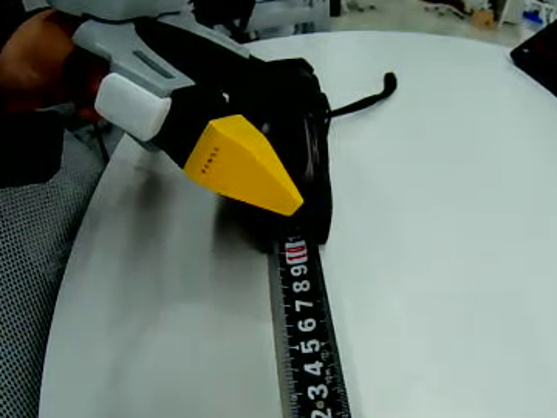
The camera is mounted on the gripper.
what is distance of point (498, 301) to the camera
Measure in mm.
136 mm
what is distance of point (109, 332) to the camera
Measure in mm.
164 mm
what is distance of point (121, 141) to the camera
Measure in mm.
323 mm
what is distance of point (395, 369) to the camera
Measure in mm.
125 mm
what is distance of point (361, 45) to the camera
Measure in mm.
421 mm
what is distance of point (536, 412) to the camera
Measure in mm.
93 mm
